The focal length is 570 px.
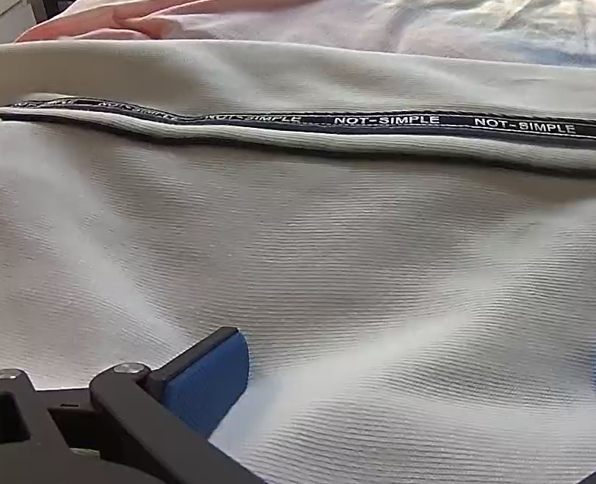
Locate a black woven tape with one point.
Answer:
(420, 125)

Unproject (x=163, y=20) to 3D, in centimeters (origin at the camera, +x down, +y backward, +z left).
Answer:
(-13.9, -34.2, 9.3)

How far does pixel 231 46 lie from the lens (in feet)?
0.93

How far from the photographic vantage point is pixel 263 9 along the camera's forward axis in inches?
14.50

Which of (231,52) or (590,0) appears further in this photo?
(590,0)

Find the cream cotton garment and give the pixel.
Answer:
(420, 253)

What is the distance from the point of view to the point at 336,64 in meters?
0.26

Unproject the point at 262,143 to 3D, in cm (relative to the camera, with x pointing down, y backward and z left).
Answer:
(-3.9, -22.9, 1.5)

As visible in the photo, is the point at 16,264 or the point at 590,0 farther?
the point at 590,0

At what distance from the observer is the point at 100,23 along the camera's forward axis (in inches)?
14.24

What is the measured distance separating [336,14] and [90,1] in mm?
244

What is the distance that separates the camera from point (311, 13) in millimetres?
364

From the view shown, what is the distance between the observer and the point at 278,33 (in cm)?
34.1

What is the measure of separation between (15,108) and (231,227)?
0.15m

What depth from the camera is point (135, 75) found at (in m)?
0.28

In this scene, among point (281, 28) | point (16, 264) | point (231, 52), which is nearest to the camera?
point (16, 264)

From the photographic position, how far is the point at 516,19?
35.4 cm

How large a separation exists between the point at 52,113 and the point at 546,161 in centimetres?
22.5

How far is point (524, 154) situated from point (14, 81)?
0.917 ft
